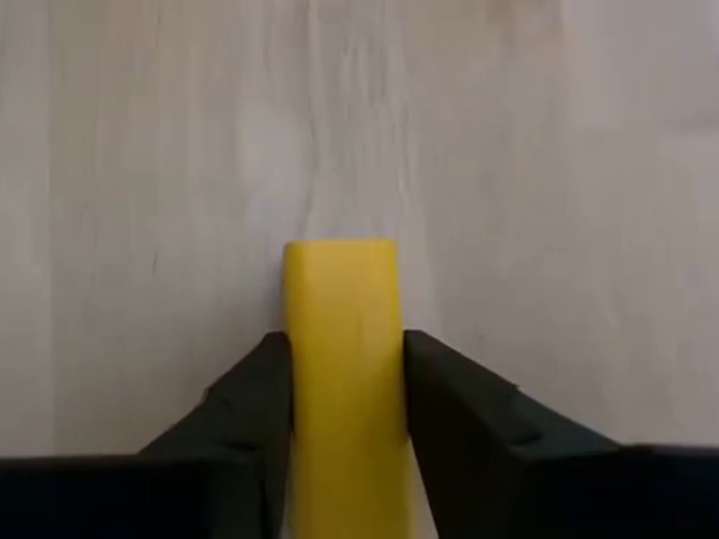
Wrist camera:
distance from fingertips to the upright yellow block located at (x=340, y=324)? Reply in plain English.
The Euclidean distance from the gripper fingertips to the upright yellow block located at (x=340, y=324) is 1.7 centimetres.

